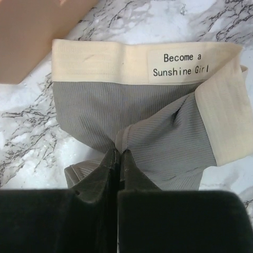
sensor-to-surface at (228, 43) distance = 0.176 metres
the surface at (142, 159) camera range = 0.170 metres
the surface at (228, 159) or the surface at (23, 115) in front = The surface at (228, 159)
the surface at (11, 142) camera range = 0.207 metres
